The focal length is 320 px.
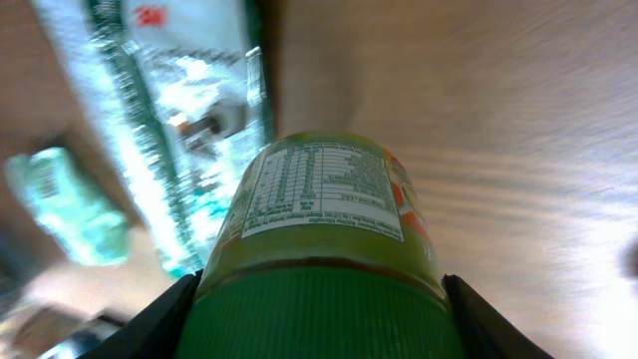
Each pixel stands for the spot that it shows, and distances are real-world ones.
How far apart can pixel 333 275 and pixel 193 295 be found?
0.035 meters

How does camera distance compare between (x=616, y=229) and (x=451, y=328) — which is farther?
(x=616, y=229)

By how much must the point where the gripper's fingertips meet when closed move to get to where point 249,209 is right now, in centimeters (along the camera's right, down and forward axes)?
(-1.7, -2.7, -1.2)

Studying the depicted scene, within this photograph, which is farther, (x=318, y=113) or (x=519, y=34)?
(x=318, y=113)

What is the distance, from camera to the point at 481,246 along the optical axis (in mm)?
176

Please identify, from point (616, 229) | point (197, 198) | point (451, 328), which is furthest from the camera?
point (197, 198)

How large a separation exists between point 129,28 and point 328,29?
0.096 meters

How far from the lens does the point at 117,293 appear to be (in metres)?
0.465

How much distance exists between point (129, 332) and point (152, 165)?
0.169 m

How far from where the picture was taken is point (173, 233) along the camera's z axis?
243 mm

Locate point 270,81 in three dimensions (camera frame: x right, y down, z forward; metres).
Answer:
(-0.023, -0.049, 0.163)

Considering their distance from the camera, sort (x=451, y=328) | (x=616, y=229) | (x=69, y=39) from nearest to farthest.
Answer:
(x=451, y=328) < (x=616, y=229) < (x=69, y=39)

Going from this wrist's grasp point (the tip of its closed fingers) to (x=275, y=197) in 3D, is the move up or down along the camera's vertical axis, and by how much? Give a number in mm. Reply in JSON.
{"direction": "up", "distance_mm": 30}

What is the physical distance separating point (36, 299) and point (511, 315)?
883mm

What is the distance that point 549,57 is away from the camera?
11.5cm

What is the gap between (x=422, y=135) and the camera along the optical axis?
15.0 centimetres

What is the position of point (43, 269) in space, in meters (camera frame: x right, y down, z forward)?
(-0.454, 0.152, 0.533)

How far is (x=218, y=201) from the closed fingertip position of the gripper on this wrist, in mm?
128

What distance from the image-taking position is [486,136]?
5.50 inches

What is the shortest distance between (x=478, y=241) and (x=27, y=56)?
1.033 feet

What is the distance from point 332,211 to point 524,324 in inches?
7.71

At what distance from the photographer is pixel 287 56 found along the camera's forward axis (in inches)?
5.97

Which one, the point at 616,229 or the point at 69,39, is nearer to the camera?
the point at 616,229

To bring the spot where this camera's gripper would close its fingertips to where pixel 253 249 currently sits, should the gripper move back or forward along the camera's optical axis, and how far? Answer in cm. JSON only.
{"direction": "back", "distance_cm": 2.5}

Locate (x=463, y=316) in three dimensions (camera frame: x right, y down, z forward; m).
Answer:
(0.031, 0.029, 0.068)

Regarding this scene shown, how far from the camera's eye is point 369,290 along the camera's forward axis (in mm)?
61

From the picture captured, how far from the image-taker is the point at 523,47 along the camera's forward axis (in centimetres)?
11.6
